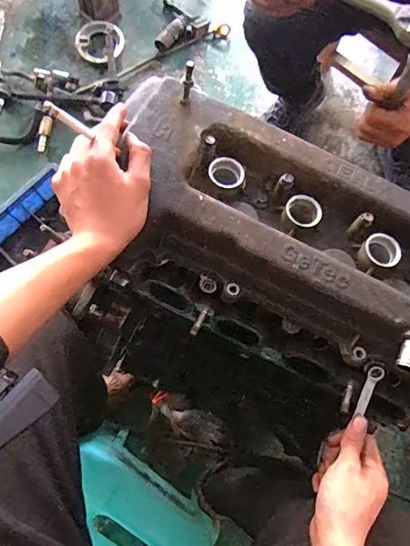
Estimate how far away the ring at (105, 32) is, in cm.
111.8
